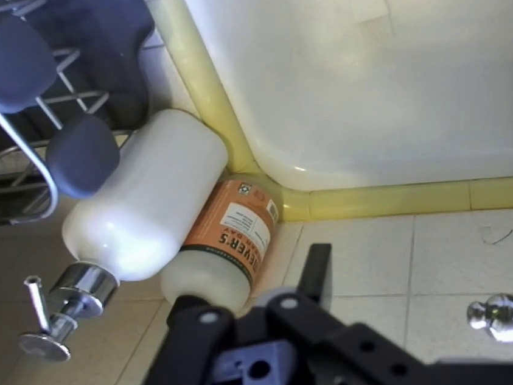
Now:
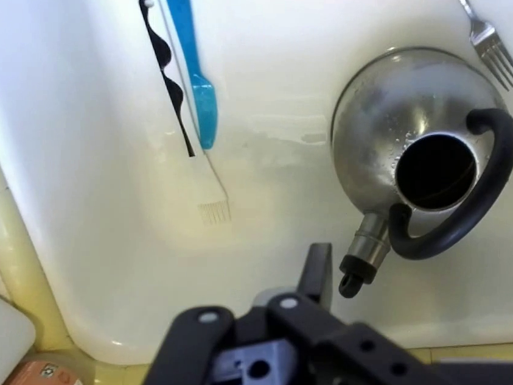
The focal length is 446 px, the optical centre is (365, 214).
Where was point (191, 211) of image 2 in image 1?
[352, 31]
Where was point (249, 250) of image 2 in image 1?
[417, 72]
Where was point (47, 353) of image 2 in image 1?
[240, 175]
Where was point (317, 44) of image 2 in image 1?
out of view
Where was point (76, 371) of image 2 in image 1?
[268, 192]
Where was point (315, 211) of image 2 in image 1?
[494, 16]
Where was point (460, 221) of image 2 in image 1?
out of view
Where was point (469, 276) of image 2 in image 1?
out of view
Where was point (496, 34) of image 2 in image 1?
out of view
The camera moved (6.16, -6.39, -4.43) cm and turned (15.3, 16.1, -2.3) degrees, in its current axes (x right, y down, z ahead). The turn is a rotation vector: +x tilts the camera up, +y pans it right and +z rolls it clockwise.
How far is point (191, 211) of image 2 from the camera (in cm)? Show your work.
Same point in image 1: (352, 31)
Lens distortion: small
Corrected for the turn = (352, 31) rotated by (-15.3, -16.1, 2.3) degrees = (232, 152)
Disparity in y = 152 - 211 = -59 px
Pixels from centre = 152 - 214 = -62 px
Depth = (focal length * move down - pixels from centre * move ahead) / disparity = (446 * (-6.39) - (-62) * (-4.43)) / (-59) = (-2849.94 - 274.66) / (-59) = -3124.6 / (-59) = 53.0 cm
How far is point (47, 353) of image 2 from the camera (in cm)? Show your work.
Same point in image 1: (240, 175)
Lens distortion: small
Corrected for the turn = (240, 175) rotated by (-15.3, -16.1, 2.3) degrees = (85, 290)
Disparity in y = 290 - 353 = -63 px
Pixels from centre = 290 - 214 = 76 px
Depth = (focal length * move down - pixels from centre * move ahead) / disparity = (446 * (-6.39) - 76 * (-4.43)) / (-63) = (-2849.94 - (-336.68)) / (-63) = -2513.26 / (-63) = 39.9 cm
